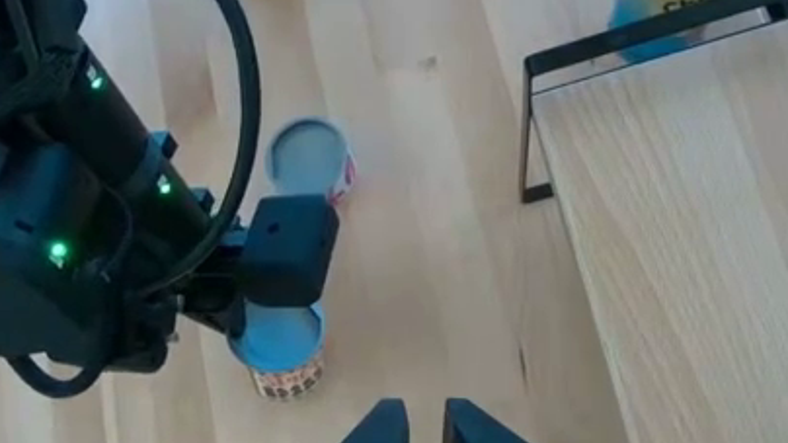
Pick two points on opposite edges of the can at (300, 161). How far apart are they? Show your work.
Physical size ~ 6.8 cm
Edges: (268, 161), (354, 161)
Apparent size = 354 - 268 = 86 px
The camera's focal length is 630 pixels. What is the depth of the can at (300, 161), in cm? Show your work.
Depth = focal length * physical size / apparent size = 630 * 6.8 / 86 = 49.8 cm
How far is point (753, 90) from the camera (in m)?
0.30
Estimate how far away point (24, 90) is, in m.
0.22
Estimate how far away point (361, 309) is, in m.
0.48
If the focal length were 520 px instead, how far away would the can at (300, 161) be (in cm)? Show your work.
Depth = focal length * physical size / apparent size = 520 * 6.8 / 86 = 41.1 cm
